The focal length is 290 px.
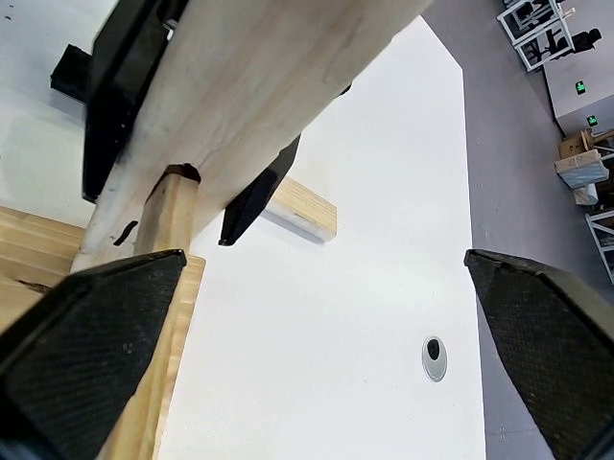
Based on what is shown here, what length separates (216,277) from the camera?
0.22m

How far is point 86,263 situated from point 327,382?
0.664 feet

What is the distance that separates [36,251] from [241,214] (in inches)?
4.70

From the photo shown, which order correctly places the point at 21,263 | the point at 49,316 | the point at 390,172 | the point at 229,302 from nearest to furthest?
the point at 49,316 → the point at 21,263 → the point at 229,302 → the point at 390,172

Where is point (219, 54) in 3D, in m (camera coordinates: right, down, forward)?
(-0.026, -0.048, 0.074)

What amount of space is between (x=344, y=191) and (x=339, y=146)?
2.20 inches

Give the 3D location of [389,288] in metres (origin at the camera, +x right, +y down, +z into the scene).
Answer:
(0.080, 0.052, 0.333)

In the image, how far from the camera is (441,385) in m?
0.34

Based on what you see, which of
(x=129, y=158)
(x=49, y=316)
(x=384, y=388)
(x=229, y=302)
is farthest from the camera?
(x=384, y=388)

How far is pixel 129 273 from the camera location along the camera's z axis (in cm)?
6.9

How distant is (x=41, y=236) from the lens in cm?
15.6

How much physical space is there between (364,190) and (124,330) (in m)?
0.31

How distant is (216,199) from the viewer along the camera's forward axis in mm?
119

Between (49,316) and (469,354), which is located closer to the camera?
(49,316)

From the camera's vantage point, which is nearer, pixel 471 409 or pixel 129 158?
pixel 129 158

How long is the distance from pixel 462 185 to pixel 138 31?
503 mm

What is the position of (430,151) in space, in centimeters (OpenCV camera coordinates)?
(17.4, -14.4, 45.8)

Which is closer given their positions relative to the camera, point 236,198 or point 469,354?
point 236,198

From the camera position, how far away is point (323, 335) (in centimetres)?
26.8

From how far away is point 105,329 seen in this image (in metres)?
0.06

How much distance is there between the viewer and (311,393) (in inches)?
9.72

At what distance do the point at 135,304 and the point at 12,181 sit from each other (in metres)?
0.18

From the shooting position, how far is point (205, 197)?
0.381 feet
